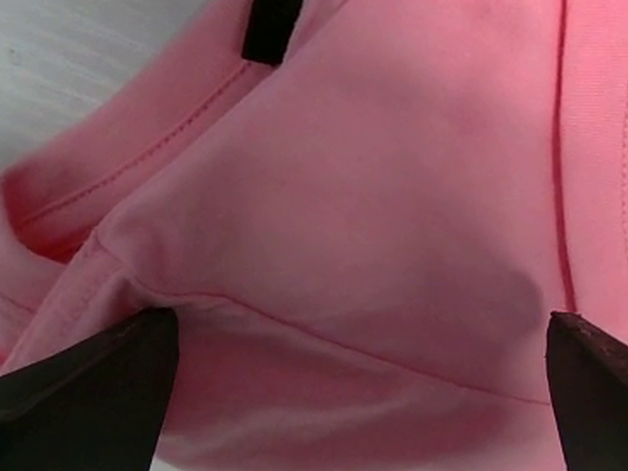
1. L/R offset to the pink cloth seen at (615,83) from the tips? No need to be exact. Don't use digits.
six centimetres to the right
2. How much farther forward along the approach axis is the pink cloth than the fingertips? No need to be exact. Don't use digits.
four centimetres
